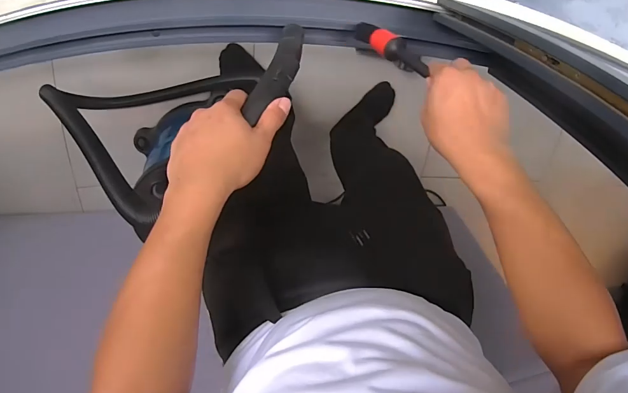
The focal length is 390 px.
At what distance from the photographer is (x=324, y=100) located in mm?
1193

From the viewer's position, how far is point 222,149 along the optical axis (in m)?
0.338

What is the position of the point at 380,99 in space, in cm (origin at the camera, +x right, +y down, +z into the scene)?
(19.3, -29.1, 112.6)

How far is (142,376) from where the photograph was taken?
0.268m

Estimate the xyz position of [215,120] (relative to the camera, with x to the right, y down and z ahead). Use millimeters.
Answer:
(-91, -71, 350)

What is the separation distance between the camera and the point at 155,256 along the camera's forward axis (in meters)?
0.297

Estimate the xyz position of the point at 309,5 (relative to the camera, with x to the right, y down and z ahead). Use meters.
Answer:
(-0.010, -0.280, 0.524)

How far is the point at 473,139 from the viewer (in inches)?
12.89

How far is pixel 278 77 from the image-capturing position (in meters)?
0.405

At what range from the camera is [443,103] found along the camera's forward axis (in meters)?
0.339

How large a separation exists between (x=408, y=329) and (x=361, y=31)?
1.275ft

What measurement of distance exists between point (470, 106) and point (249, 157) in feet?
0.683

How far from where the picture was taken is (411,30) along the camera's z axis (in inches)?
20.84

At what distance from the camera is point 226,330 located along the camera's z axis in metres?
0.454
